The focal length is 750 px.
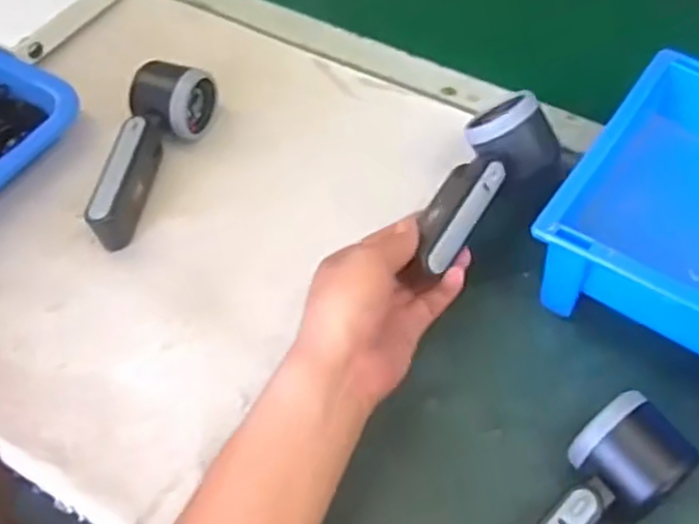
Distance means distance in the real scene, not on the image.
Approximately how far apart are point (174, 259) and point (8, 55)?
0.261m

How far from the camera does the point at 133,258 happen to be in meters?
0.585

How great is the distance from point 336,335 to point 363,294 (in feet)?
0.095

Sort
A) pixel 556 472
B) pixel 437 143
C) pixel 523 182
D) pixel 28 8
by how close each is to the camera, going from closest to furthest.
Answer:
pixel 556 472 → pixel 523 182 → pixel 437 143 → pixel 28 8

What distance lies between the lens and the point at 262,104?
0.662 metres

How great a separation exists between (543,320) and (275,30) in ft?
1.271

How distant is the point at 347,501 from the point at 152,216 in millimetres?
271

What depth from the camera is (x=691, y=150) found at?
551 mm

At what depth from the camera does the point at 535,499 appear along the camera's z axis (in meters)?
0.464

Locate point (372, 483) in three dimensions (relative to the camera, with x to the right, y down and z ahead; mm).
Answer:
(15, 135, 475)

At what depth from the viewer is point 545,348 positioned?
0.519 metres

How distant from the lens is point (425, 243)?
0.490m

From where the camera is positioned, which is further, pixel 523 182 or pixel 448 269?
pixel 523 182

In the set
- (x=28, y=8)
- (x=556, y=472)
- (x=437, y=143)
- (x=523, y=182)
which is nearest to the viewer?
(x=556, y=472)

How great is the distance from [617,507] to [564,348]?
120 mm

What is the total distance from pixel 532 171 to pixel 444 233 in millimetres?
98

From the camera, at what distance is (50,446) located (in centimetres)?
50.6

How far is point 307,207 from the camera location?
23.33 inches

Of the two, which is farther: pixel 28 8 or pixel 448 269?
pixel 28 8

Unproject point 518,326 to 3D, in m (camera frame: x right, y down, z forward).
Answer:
(0.119, 0.045, 0.525)

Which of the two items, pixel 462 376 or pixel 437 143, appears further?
pixel 437 143

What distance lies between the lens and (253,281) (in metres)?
0.564

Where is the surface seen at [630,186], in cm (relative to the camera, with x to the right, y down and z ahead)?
(20.9, -5.6, 54.1)
